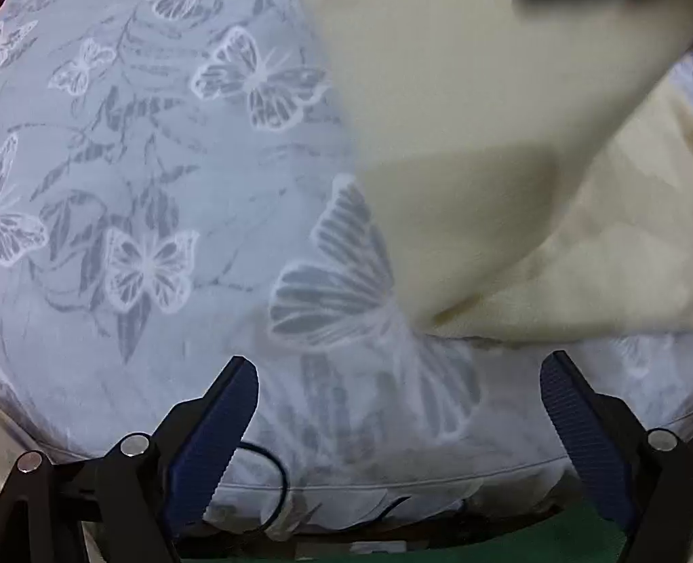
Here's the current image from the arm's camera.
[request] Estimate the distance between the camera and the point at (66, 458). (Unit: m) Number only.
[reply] 0.199
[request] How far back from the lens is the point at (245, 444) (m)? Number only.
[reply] 0.214
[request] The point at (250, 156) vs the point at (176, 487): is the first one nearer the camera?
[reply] no
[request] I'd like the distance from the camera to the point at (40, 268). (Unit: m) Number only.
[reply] 0.232
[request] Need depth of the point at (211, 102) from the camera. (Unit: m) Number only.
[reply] 0.277
